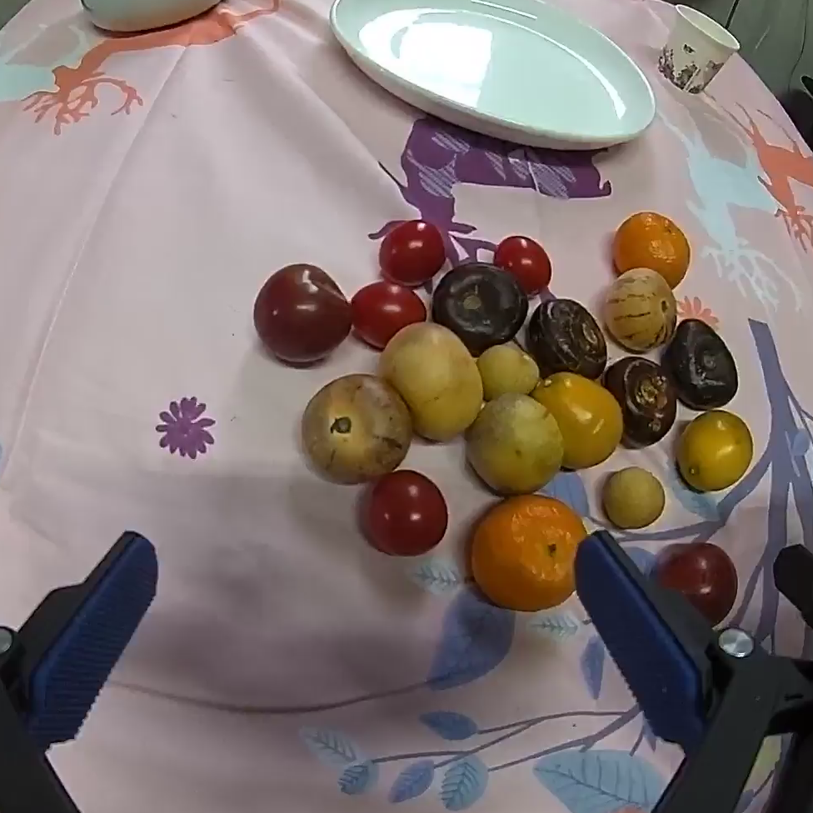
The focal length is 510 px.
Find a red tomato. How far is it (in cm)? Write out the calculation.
Pixel: (403, 507)
Endpoints: (406, 471), (406, 556)
Span in the image = 556 − 471 = 85 px
True span ≈ 3.1 cm
Depth = focal length × true span ÷ span in the image = 510 × 3.1 ÷ 85 = 18.6 cm
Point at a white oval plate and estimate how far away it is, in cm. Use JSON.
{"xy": [481, 56], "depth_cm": 33.6}
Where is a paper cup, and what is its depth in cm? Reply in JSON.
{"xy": [695, 52], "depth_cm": 32.2}
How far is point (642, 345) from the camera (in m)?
0.232
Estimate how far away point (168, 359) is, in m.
0.215
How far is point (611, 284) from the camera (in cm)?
24.0
